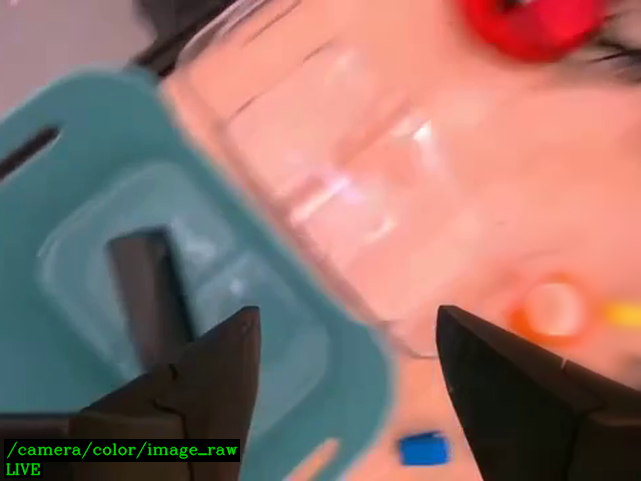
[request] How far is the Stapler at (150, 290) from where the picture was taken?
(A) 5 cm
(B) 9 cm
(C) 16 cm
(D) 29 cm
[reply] (D) 29 cm
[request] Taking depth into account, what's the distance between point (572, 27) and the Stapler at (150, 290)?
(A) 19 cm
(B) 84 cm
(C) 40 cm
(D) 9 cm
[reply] (C) 40 cm
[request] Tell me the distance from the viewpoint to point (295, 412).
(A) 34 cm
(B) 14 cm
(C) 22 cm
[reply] (A) 34 cm
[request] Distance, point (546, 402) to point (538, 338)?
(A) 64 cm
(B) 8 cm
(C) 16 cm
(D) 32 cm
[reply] (D) 32 cm
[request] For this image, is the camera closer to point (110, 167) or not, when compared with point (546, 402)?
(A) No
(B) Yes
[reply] (A) No
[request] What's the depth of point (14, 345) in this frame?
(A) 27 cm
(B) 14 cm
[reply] (A) 27 cm
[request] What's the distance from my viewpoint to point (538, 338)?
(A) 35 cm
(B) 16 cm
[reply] (A) 35 cm
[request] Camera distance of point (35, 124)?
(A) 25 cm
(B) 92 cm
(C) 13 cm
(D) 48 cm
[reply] (A) 25 cm
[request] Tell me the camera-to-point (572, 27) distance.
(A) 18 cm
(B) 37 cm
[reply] (B) 37 cm
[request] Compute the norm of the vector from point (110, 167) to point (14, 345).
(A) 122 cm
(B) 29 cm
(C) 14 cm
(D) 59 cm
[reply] (C) 14 cm
